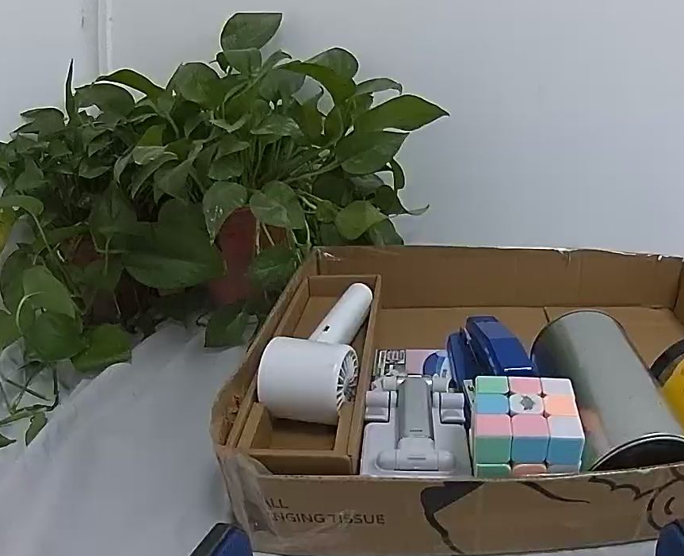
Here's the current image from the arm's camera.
measured depth of the shallow cardboard box seen at 530,512:
215 millimeters
the blue stapler seen at 491,347 observed depth:
327 millimeters
range the grey gadget seen at 412,427 to pixel 193,0:
699 millimeters
depth reading for the white handheld fan seen at 309,371:
300 millimeters
distance from the pastel puzzle cube seen at 525,423 to the blue stapler seen at 491,347:
115 millimeters
line length the silver tin seen at 609,386 to the shallow cardboard box seen at 530,512:
90 millimeters
the pastel puzzle cube seen at 525,423 z distance from camera:
215 millimeters
depth of the silver tin seen at 609,386:
246 millimeters
